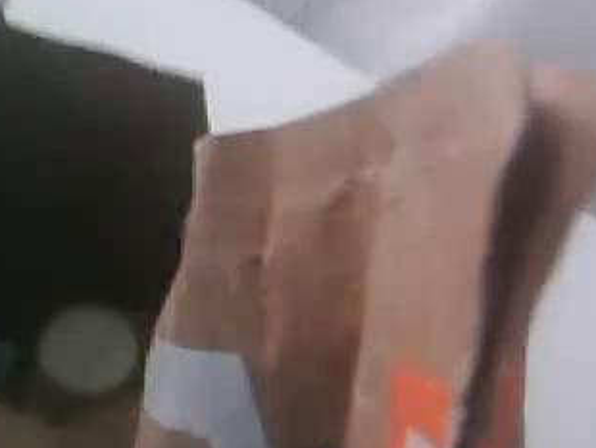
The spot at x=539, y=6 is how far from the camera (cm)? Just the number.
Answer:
68.1
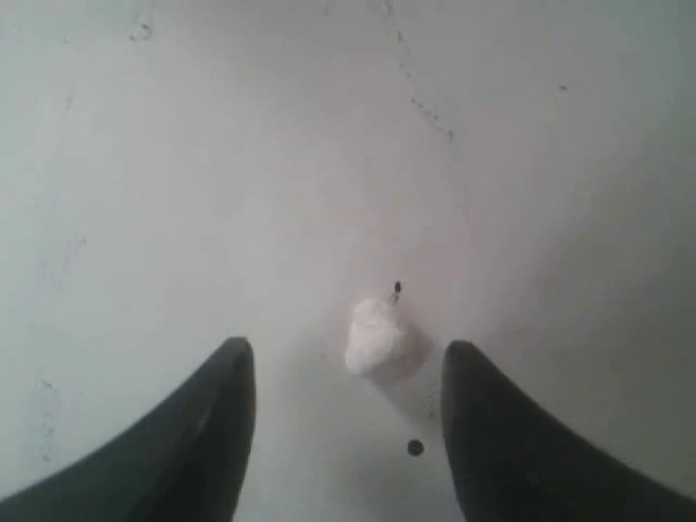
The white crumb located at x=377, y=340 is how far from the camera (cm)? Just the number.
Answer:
13.7
